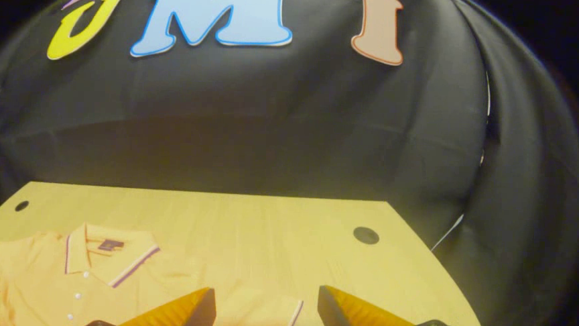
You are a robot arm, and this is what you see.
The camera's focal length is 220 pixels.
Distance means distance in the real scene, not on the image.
line length the spot at [358, 291] to the spot at [252, 239]: 18.8 centimetres
closest to lens, the spot at [252, 239] or the spot at [358, 291]: the spot at [358, 291]
depth at the spot at [194, 116]: 38.8 centimetres
camera proximity the spot at [146, 259] vs the spot at [375, 76]: the spot at [146, 259]
range to the spot at [332, 224]: 38.5 centimetres
